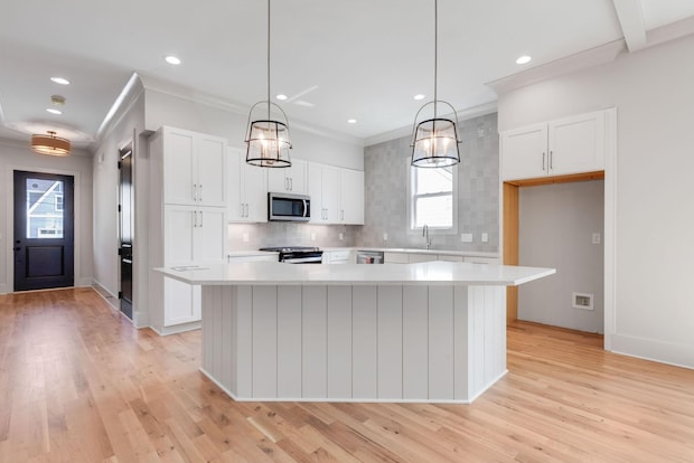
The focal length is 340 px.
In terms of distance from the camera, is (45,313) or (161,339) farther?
(45,313)

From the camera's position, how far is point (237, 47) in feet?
10.5

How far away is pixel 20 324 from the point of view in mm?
4193

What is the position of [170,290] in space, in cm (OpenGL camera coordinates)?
(-196, -65, -380)

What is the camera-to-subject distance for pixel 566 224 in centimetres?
395

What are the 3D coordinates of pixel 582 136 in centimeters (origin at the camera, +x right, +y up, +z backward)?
(233, 93, -340)

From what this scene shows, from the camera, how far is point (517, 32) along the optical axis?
2962mm

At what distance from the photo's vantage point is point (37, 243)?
6.60 metres

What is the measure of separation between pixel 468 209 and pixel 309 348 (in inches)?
135

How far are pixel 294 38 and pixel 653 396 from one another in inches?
153

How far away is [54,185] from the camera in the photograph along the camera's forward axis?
22.4 feet

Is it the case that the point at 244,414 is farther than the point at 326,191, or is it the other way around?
the point at 326,191

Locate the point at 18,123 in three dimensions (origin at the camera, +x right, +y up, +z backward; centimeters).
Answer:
(-517, 170, -541)

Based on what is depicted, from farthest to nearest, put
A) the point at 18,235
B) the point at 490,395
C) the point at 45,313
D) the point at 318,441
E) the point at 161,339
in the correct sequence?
the point at 18,235 > the point at 45,313 > the point at 161,339 > the point at 490,395 > the point at 318,441

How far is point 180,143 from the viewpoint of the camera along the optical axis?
3.89m

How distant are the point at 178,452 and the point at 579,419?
228cm

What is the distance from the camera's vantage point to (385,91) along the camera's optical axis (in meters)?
4.18

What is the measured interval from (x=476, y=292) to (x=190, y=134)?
3.50 metres

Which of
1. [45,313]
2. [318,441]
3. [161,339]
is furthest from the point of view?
[45,313]

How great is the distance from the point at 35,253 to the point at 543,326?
28.6 ft

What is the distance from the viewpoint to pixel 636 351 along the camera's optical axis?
10.2 feet

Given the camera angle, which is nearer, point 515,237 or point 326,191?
point 515,237

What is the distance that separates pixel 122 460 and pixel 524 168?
4146mm
